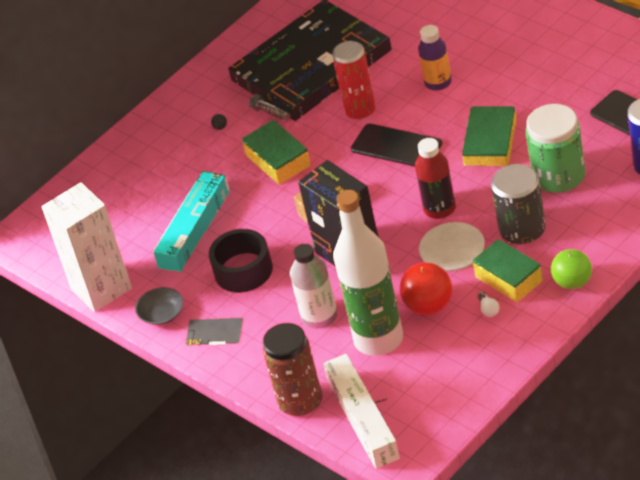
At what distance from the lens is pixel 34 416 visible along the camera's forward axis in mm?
4156

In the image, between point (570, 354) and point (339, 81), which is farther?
point (570, 354)

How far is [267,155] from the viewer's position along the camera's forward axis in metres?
3.833

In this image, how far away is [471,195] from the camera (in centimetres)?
374.5

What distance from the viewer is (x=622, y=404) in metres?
4.241

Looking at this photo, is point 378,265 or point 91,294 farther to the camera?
point 91,294

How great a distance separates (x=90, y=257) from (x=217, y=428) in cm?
81.5

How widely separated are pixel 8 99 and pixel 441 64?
0.715 metres

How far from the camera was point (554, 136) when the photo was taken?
3.629 metres

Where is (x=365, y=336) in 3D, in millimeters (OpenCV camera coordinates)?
(68, 144, 3513)

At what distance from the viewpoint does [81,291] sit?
12.143ft

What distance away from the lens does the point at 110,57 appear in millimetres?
3934

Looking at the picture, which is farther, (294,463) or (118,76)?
(294,463)

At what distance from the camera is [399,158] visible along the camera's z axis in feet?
12.535

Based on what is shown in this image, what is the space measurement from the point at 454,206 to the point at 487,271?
0.606ft

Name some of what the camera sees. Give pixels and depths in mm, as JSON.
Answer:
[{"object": "jar", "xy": [556, 147], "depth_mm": 3639}]

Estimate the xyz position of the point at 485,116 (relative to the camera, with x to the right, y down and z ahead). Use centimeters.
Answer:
(27.0, -20.1, 382.6)

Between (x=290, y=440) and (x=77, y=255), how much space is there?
0.451 meters
